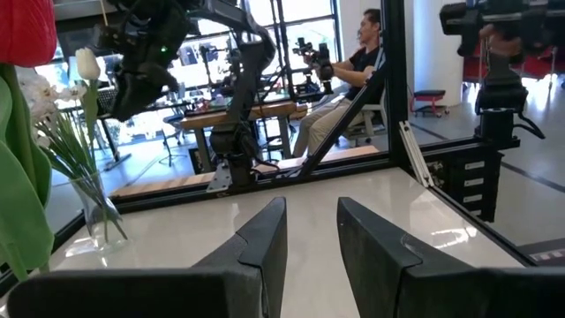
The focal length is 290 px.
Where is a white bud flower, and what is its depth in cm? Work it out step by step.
Pixel: (86, 65)
Endpoints: (85, 48), (90, 80)
Size in pixels = sqrt((90 - 85)**2 + (80 - 48)**2) = 32 px
Real size ~ 5.0 cm
Depth = focal length * real size / size in pixels = 290 * 5.0 / 32 = 45.3 cm
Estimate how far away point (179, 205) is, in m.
0.642
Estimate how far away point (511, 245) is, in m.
0.375
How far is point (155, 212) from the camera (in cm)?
62.8
